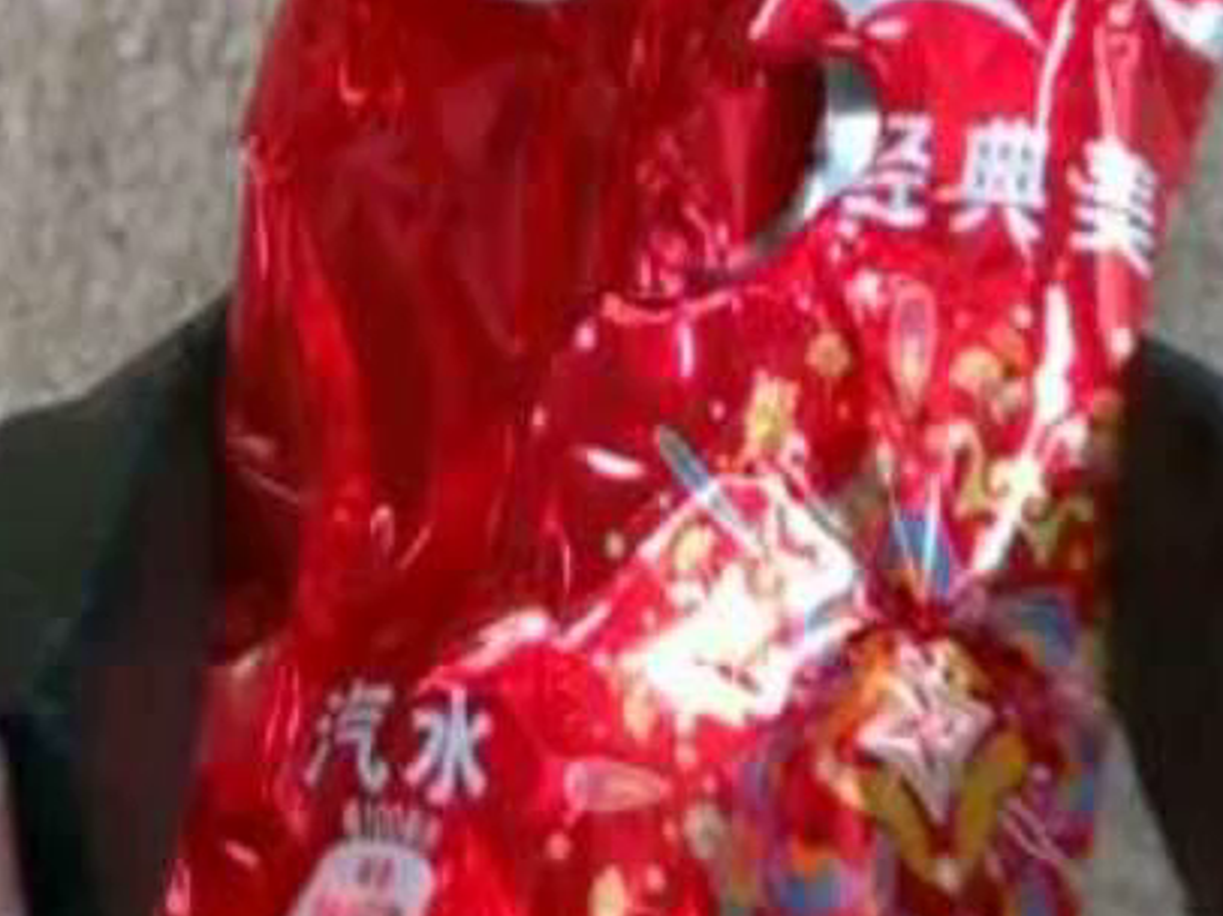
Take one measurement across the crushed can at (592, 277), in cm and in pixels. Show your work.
Actual span ≈ 6.7 cm
Edges: (238, 222), (1128, 362)
Span in the image = √((1128 − 238)² + (362 − 222)²) = 901 px
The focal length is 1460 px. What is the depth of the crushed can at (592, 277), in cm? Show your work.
Depth = focal length × actual span ÷ span in the image = 1460 × 6.7 ÷ 901 = 10.9 cm
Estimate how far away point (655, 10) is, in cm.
10.5
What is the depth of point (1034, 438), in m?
0.11
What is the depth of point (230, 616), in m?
0.11
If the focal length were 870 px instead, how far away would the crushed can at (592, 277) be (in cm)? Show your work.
Depth = focal length × actual span ÷ span in the image = 870 × 6.7 ÷ 901 = 6.5 cm
